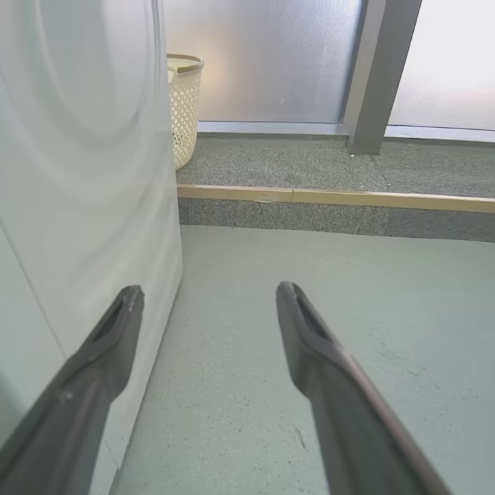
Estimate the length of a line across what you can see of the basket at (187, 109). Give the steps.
Physical span ≈ 25.0 cm
Edges: (185, 55), (189, 159)
Apparent span = sqrt((189 - 185)^2 + (159 - 55)^2) = 104 px
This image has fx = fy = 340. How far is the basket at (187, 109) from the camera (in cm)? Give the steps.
Depth = focal length * physical span / apparent span = 340 * 25.0 / 104 = 81.7 cm
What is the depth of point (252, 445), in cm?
47.2
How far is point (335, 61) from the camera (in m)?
0.961
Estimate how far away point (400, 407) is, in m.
0.509
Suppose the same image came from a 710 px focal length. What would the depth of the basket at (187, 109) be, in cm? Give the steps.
Depth = focal length * physical span / apparent span = 710 * 25.0 / 104 = 170.7 cm
